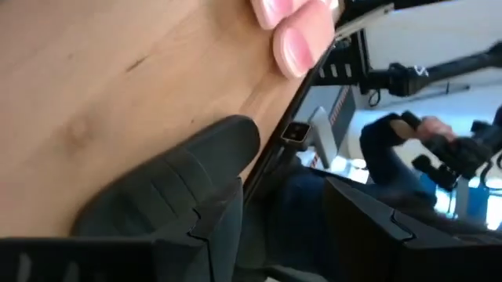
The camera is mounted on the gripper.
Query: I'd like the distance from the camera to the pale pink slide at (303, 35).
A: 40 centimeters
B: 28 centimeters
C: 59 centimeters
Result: A
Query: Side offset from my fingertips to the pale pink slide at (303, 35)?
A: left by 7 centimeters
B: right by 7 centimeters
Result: B
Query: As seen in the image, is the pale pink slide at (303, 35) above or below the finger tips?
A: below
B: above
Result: B
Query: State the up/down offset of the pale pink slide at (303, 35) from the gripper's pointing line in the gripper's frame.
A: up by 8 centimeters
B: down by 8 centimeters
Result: A
